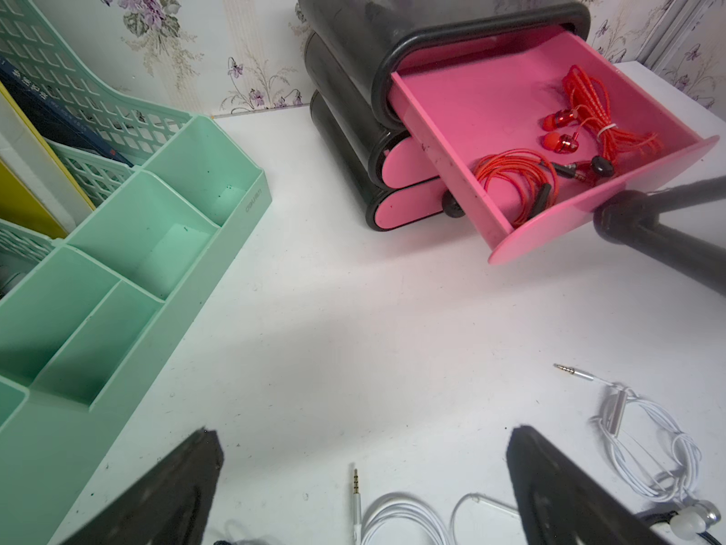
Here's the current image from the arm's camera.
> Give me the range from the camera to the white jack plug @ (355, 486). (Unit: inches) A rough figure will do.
9 in
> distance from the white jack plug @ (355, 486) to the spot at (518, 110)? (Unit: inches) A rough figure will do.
12 in
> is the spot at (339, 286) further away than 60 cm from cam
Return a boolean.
false
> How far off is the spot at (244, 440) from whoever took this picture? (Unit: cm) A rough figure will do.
24 cm
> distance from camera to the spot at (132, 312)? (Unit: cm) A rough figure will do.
25 cm
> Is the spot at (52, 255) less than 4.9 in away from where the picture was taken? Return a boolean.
false
